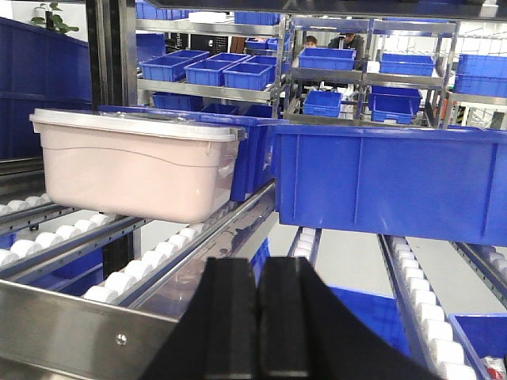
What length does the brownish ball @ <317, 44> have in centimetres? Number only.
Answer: not in frame
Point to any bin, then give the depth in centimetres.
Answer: <135, 161>, 57.1 centimetres
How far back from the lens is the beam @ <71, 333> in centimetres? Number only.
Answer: 31.1
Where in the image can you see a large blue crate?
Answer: <389, 179>
